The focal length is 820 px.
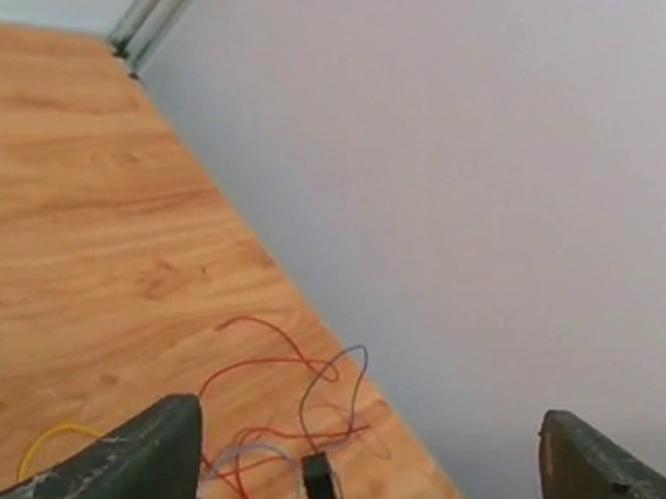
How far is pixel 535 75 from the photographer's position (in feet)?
2.33

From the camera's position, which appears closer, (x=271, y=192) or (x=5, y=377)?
(x=5, y=377)

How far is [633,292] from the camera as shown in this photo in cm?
69.2

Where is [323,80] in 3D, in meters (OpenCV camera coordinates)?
(-0.008, -0.162, 0.804)

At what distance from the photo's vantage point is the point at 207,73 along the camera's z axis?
2.828 feet

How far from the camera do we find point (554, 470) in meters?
0.13

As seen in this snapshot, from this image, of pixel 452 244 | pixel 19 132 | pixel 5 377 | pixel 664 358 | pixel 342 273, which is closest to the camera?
pixel 5 377

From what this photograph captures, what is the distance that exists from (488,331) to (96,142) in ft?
1.26

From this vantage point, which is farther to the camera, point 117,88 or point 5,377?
point 117,88

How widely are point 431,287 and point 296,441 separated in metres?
0.24

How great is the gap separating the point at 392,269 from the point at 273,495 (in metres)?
0.30

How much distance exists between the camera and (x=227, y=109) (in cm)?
85.6

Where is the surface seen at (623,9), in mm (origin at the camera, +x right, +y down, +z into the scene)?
(239, -197, 673)

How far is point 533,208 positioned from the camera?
72.4 centimetres

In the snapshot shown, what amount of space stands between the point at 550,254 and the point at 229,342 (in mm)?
295

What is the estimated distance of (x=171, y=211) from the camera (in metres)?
0.70

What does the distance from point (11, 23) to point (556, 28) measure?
0.48 m

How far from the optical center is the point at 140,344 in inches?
22.23

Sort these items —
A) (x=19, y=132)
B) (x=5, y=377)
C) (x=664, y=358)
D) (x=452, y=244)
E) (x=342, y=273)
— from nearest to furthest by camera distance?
1. (x=5, y=377)
2. (x=19, y=132)
3. (x=664, y=358)
4. (x=452, y=244)
5. (x=342, y=273)

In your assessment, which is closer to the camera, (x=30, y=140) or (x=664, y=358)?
(x=30, y=140)

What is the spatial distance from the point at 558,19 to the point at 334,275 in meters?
0.32

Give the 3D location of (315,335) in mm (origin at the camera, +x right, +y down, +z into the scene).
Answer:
(-15, 78, 726)

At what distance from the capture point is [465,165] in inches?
29.46
